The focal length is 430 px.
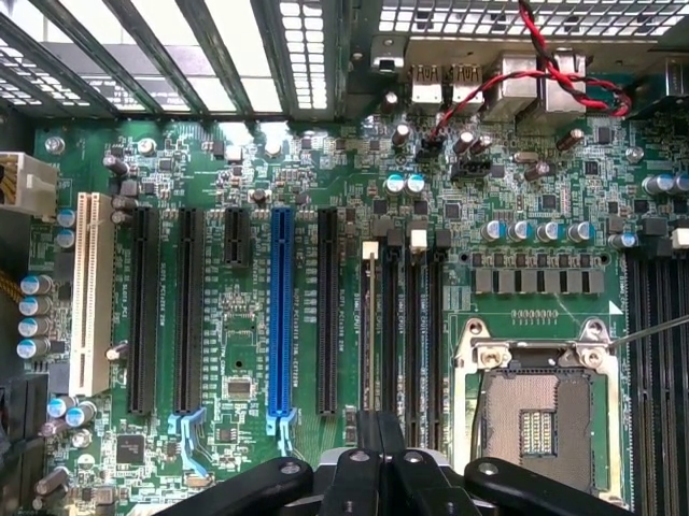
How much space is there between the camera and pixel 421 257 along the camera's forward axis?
187mm

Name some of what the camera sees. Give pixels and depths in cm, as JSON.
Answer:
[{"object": "CPU socket", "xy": [534, 414], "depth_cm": 19.2}]

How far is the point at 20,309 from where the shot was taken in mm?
181

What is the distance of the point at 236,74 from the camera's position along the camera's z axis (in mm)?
159

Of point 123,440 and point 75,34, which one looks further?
point 123,440

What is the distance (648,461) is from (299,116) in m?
0.225

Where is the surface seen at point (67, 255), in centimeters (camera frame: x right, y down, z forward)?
(-12.3, -0.3, 18.7)

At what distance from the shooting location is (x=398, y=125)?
0.615 feet

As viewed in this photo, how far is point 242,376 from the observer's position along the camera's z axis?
0.191 metres

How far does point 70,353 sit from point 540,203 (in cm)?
22.7

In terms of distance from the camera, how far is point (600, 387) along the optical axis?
0.637 ft

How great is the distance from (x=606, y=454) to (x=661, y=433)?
27 millimetres

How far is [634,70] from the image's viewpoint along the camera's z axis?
0.186 metres

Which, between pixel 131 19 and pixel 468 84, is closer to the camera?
pixel 131 19

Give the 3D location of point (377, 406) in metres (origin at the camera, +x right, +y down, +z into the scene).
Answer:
(0.015, 0.065, 0.190)

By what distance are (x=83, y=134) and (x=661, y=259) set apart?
0.274 m

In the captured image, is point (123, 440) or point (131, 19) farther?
point (123, 440)

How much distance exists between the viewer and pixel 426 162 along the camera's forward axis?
199mm
